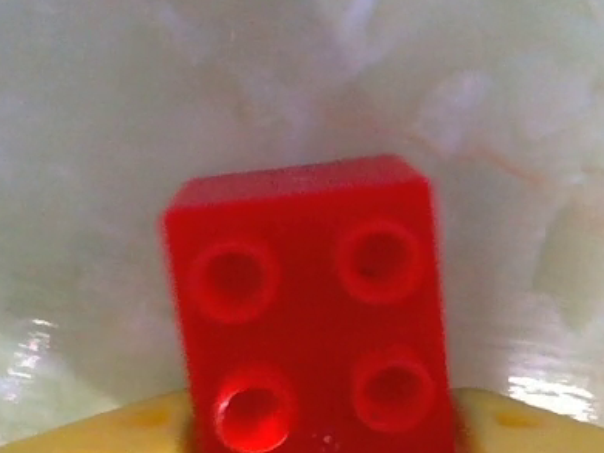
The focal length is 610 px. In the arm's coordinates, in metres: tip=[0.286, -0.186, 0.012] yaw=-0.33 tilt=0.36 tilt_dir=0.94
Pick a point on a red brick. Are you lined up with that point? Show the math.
Red brick: at (311, 345)
Where the gripper would land: (329, 379)
Gap right in the image ≈ -0.005 m
Gap up in the image ≈ 0.015 m
Image right, in the arm's axes = (cos(yaw), sin(yaw)) = (cos(-0.33), sin(-0.33)) = (0.946, -0.324)
Image up, in the arm's axes = (-sin(yaw), cos(yaw)) = (0.324, 0.946)
Move = gap right × image right + gap up × image up = -0.005 × (0.946, -0.324) + 0.015 × (0.324, 0.946) = (0.000, 0.016) m
New position = tip + move = (0.286, -0.186) + (0.000, 0.016) = (0.286, -0.170) m
Distance to move = √(0.000² + 0.016²) = 0.016 m
Lined up (within 0.02 m)? 0.016 < 0.02, so yes
